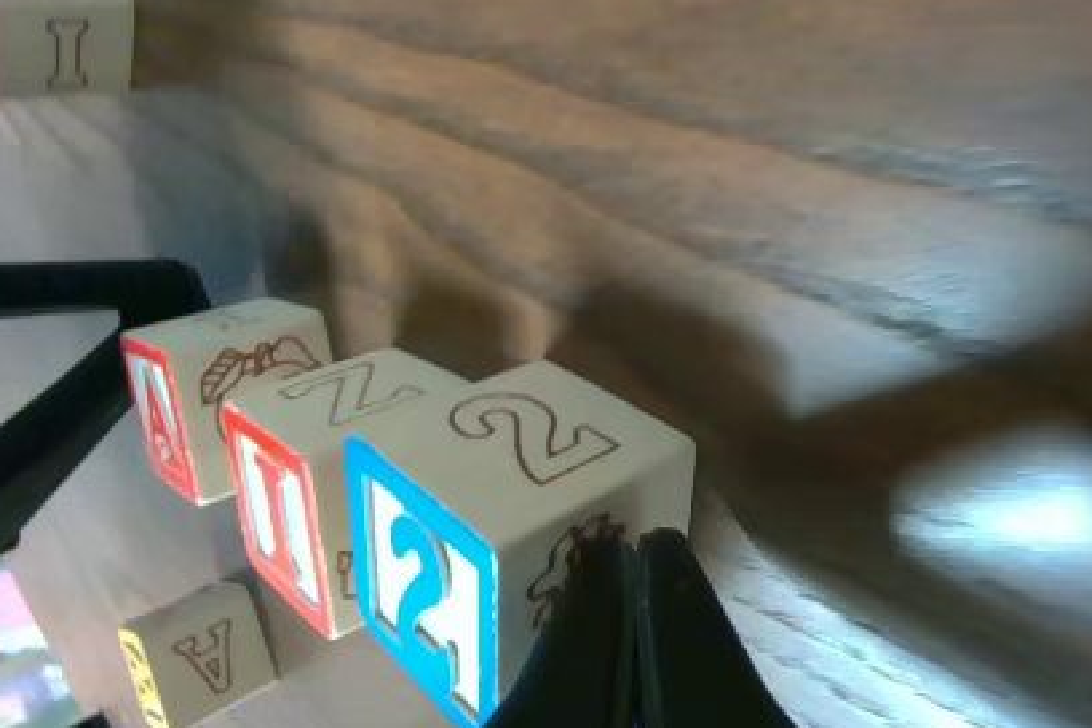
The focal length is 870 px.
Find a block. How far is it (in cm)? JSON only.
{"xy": [520, 467], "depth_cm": 9.5}
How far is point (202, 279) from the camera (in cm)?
19.5
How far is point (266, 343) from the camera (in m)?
0.16
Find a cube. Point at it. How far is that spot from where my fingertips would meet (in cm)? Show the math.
Where the fingertips would meet: at (621, 598), depth ≈ 9.5 cm
Cube: at (194, 646), depth ≈ 23.8 cm
Ahead = object depth - fingertip depth = 23.8 - 9.5 = 14.3 cm
Right of the fingertips ≈ -11.8 cm
Down from the fingertips ≈ 6.7 cm
Total distance = √(ahead² + right² + down²) = √(14.3² + (-11.8)² + 6.7²) = 19.7 cm
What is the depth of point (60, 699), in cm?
114.4
